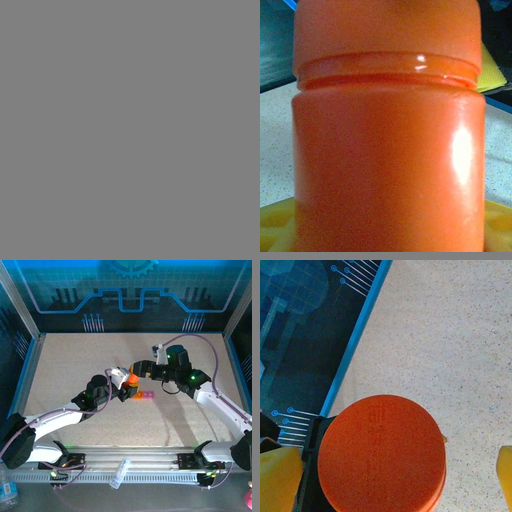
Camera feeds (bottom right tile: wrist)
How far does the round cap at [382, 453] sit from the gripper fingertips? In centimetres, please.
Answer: 1.0 centimetres
